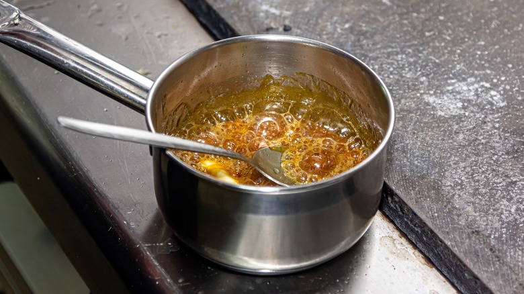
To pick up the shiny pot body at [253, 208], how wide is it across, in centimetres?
About 15.1 centimetres.
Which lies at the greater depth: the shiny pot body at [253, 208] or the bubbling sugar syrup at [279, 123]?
The bubbling sugar syrup.
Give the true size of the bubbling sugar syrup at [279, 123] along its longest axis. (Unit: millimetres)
About 156 millimetres.
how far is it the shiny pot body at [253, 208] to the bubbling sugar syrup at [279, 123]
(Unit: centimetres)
About 14.0 centimetres.
